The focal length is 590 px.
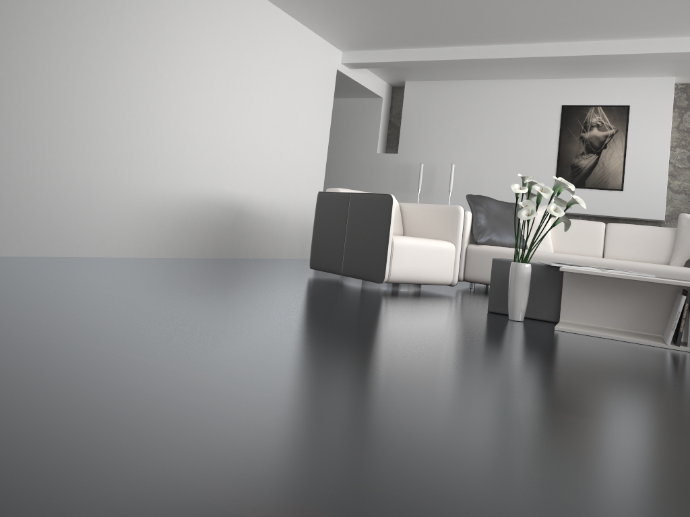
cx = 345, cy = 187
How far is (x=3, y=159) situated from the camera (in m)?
3.51

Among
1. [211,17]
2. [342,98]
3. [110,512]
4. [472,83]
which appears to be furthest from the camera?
[342,98]

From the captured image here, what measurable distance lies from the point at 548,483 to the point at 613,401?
2.44 ft

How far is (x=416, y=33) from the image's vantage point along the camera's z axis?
6.20 metres

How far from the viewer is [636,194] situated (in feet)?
22.1

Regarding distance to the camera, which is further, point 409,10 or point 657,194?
point 657,194

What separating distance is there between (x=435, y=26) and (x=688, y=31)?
2288mm

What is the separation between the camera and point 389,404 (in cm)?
137

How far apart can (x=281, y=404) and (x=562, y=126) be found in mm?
6625

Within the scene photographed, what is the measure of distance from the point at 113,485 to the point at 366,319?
1.87 m

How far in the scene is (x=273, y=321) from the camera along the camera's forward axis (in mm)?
2320

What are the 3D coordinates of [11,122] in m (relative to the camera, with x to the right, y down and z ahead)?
(-1.99, -0.39, 3.54)

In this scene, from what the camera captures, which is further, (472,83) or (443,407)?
(472,83)

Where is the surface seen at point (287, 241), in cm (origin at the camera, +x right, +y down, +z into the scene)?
(-62, 58, 634)

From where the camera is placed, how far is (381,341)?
2.15 meters

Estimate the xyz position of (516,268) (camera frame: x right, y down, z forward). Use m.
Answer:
(0.92, 0.44, 3.19)

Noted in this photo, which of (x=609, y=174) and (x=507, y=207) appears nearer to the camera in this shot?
(x=507, y=207)

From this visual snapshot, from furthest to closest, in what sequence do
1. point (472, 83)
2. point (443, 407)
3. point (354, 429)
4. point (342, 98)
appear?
point (342, 98) > point (472, 83) > point (443, 407) > point (354, 429)

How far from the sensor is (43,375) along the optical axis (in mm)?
1298

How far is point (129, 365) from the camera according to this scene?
146 centimetres

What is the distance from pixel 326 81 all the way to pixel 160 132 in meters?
2.69

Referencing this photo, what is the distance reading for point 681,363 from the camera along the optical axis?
7.89 ft

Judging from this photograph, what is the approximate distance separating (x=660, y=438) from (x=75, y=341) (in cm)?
149
